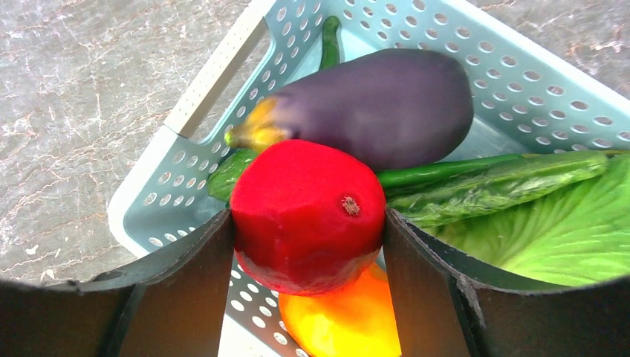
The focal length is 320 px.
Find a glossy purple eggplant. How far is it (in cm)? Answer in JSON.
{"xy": [379, 104], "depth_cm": 17.7}
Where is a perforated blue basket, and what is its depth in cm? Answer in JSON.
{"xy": [520, 67], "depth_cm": 17.6}
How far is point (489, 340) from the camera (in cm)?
6.1
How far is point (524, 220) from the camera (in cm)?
17.2
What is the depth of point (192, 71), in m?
0.263
